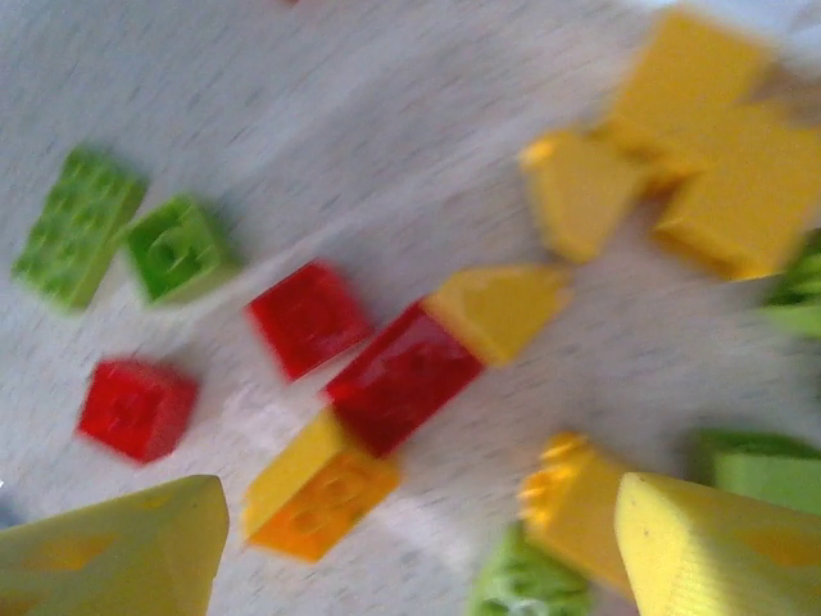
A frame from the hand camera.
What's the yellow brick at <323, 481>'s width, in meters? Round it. roughly 0.05 meters
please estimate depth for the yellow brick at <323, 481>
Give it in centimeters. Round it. roughly 16 centimeters
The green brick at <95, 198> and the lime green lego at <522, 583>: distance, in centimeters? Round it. roughly 22 centimeters
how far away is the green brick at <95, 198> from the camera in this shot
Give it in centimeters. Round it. roughly 20 centimeters
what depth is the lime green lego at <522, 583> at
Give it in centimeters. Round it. roughly 16 centimeters
